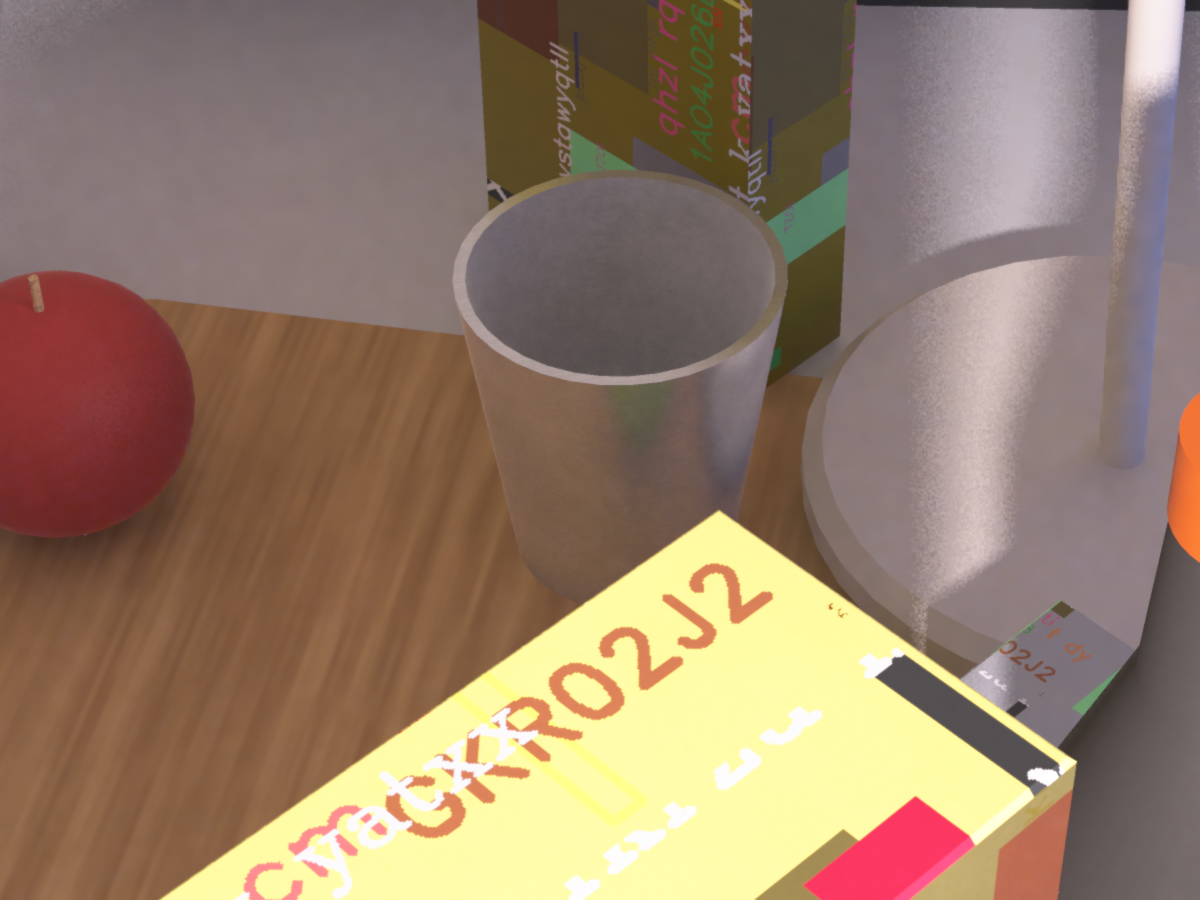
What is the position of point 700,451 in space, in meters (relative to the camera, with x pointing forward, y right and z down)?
(0.705, 0.024, 0.000)

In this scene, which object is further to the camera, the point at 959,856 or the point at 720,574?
the point at 720,574

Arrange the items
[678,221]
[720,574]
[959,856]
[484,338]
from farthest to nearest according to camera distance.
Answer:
[678,221] → [484,338] → [720,574] → [959,856]

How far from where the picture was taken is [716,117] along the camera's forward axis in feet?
2.442

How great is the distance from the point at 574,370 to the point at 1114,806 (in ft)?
0.975

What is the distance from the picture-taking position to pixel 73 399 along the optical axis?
28.59 inches

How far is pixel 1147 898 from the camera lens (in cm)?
49.3

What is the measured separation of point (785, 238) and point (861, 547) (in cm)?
9.0

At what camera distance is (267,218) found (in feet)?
2.841

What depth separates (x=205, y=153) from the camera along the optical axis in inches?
35.02

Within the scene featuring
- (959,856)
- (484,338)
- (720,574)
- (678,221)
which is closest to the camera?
(959,856)

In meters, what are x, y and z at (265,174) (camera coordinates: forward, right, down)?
(0.881, -0.100, -0.082)

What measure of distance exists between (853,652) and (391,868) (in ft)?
0.192

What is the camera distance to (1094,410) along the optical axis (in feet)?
2.529

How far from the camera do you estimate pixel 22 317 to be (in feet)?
2.410

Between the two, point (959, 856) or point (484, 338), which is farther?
point (484, 338)

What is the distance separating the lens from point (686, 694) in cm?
32.5

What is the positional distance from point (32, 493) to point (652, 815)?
1.462ft

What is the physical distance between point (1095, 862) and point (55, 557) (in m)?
0.351

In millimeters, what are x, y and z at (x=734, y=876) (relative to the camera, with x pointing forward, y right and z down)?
(306, 14, 44)

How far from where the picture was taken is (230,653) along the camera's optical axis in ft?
2.422

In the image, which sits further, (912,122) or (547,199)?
(912,122)

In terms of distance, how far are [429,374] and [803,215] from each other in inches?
4.53
